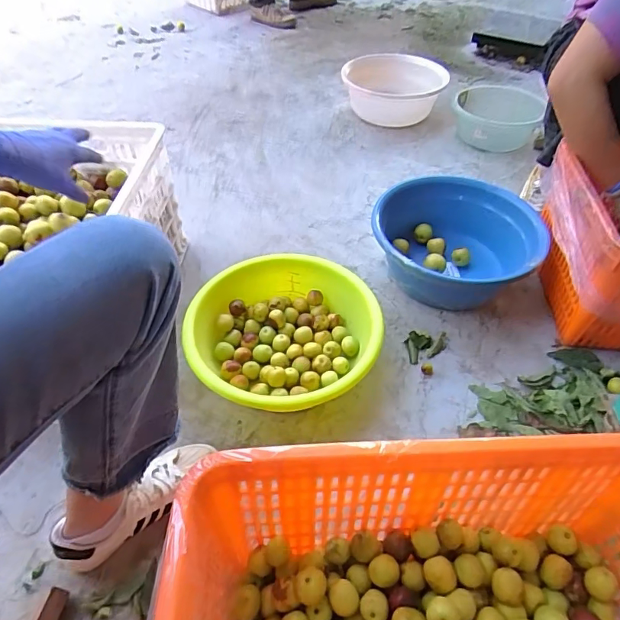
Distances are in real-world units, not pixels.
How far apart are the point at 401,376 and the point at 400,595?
381 millimetres

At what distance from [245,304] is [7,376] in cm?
54.1

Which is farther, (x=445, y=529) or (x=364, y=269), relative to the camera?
(x=364, y=269)

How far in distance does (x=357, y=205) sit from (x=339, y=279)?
38.1cm

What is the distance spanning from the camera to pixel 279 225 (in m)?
1.119

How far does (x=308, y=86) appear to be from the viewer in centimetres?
177.1

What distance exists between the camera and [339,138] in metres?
1.445

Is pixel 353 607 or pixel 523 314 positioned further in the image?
pixel 523 314

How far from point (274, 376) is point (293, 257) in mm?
247

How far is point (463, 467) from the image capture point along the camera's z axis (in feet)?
1.576

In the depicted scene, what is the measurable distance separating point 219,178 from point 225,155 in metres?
0.149

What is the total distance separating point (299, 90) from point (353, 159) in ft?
1.863

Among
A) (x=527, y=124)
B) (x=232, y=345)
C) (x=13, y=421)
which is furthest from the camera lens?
(x=527, y=124)

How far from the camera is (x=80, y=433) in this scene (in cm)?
48.9

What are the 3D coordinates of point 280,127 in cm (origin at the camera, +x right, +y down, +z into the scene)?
(-9.5, -58.9, 146.7)

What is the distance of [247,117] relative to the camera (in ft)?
4.878

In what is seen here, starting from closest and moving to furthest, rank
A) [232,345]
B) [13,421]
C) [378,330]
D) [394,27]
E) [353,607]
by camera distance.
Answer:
[13,421], [353,607], [378,330], [232,345], [394,27]

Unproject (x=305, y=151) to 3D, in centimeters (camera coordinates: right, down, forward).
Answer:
(-1.6, -49.8, 142.6)

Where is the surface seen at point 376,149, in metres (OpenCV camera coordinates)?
(0.210, -0.504, 1.424)

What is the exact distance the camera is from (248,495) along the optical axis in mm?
500

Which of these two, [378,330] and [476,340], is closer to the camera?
[378,330]

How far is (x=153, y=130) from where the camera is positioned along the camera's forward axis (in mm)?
881

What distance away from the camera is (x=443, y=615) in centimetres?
47.6
